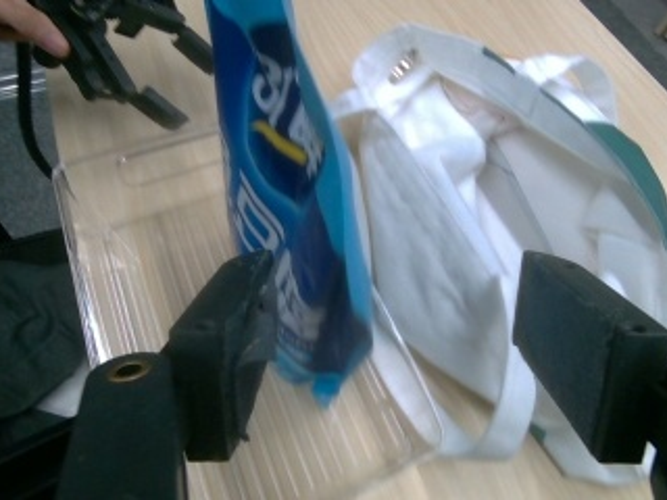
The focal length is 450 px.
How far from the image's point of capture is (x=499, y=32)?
1.629 ft

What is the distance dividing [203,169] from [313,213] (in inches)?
10.64

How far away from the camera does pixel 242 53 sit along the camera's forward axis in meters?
0.166

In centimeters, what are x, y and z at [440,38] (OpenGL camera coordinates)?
(8.9, 17.6, -37.1)

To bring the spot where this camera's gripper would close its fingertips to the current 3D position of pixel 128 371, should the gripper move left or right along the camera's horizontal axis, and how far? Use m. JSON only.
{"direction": "left", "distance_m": 0.044}

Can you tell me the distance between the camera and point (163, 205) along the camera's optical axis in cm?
37.9

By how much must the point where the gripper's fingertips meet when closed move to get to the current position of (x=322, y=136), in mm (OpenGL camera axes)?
(-17, 42, -29)

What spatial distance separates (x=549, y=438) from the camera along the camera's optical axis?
0.297m

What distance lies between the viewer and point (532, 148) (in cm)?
38.3

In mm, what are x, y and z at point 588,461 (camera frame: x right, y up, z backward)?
(167, -138, -287)

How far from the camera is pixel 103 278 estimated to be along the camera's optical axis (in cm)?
34.8

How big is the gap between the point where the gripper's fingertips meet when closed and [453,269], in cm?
19.5

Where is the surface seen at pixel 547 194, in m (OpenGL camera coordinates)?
(0.181, 0.047, -0.374)

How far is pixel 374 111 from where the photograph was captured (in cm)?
34.9

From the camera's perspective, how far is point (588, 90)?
0.390m

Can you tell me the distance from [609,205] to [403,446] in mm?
227

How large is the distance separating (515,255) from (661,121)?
242 mm

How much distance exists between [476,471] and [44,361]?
362 mm

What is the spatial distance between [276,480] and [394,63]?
0.350 meters

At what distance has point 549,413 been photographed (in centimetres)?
27.8

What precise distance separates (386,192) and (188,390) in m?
0.274

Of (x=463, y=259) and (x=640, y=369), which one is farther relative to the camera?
(x=463, y=259)

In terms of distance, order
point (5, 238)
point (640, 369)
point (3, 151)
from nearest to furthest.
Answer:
point (640, 369)
point (5, 238)
point (3, 151)

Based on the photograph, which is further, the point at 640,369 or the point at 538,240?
the point at 538,240

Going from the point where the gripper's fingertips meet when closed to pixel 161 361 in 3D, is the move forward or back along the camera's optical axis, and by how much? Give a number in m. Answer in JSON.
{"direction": "back", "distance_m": 0.045}

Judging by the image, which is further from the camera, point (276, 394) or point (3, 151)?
point (3, 151)

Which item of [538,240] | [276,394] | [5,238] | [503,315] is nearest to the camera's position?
[503,315]
